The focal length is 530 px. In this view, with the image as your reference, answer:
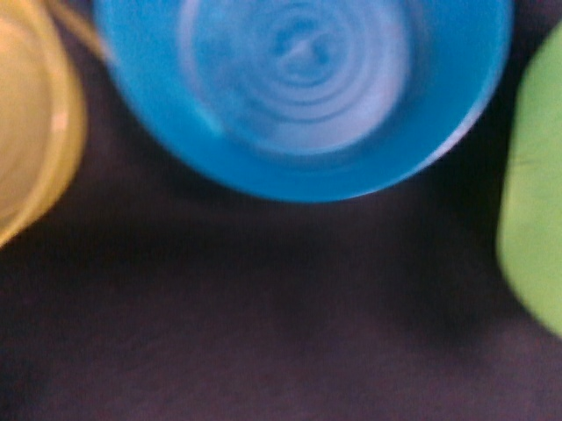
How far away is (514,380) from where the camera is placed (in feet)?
0.668

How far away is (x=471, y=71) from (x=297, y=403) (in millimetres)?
134

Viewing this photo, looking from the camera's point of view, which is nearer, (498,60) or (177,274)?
(498,60)

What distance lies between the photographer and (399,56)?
7.92 inches

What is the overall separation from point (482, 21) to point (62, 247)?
168 millimetres

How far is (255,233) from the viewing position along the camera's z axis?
204 millimetres

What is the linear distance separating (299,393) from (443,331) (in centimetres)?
6.0

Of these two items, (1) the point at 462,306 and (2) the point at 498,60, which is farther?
(1) the point at 462,306

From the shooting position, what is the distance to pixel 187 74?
200mm

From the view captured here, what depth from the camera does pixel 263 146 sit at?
20.3cm

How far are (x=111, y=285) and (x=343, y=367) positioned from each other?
9.4 centimetres

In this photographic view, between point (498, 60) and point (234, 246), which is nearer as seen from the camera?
point (498, 60)

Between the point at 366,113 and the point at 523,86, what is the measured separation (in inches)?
2.20

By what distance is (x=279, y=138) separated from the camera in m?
0.203

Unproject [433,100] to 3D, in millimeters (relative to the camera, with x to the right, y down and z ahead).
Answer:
(53, -39, 187)

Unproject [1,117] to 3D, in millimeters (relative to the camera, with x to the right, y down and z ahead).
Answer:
(-106, -36, 203)

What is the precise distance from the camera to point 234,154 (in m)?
0.195

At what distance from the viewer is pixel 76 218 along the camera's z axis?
0.206m

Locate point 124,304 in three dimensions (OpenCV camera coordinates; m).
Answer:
(-0.061, 0.036, 0.206)

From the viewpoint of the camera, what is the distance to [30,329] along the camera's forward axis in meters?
0.207

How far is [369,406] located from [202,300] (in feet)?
0.248
